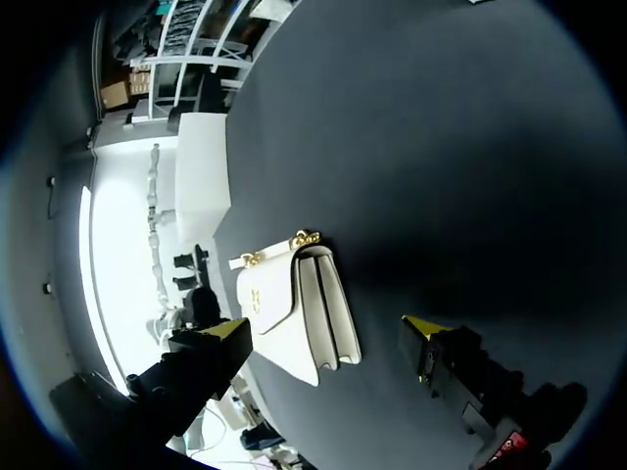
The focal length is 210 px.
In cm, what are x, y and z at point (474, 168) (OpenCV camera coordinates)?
(9.3, -4.6, 9.7)

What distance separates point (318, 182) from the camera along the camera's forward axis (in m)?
0.21

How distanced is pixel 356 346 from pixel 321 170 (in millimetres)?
182

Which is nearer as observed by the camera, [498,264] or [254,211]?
[498,264]

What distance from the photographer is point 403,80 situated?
0.387 ft

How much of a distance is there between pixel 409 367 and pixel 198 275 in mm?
1916

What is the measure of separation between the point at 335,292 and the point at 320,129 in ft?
0.55

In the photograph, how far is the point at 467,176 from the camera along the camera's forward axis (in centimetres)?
10.2

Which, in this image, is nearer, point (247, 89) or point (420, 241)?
point (420, 241)

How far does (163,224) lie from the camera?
1.58m

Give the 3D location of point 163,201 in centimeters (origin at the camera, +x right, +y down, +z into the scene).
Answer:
(-226.8, -58.4, 222.7)

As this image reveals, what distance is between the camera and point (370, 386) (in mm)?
186

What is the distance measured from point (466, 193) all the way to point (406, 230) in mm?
53

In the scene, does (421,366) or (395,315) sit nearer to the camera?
(421,366)

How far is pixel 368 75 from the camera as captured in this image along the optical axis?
0.457 feet

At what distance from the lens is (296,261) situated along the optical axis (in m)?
0.18

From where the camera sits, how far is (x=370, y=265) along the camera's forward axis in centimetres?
17.4

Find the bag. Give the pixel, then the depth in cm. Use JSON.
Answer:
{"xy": [283, 294], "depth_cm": 18.3}
